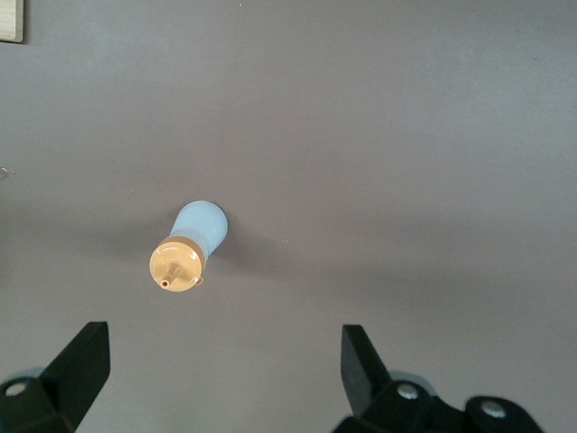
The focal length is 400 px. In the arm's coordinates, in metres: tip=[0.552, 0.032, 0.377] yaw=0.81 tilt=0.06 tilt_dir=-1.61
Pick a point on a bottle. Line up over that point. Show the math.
Bottle: at (177, 261)
Going straight down, the gripper lands at: (257, 188)
Error right in the image ≈ -0.073 m
Error up in the image ≈ -0.046 m
Image right, in the arm's axes = (cos(yaw), sin(yaw)) = (cos(0.81), sin(0.81)) = (0.689, 0.724)
Image up, in the arm's axes = (-sin(yaw), cos(yaw)) = (-0.724, 0.689)
Move = error right × image right + error up × image up = -0.073 × (0.689, 0.724) + (-0.046) × (-0.724, 0.689) = (-0.017, -0.085) m
Goal = tip + move = (0.552, 0.032) + (-0.017, -0.085) = (0.535, -0.053) m
Length of the move = √((-0.017)² + (-0.085)²) = 0.087 m
Lined up before the move (within 0.02 m)? 0.087 ≥ 0.02, so no
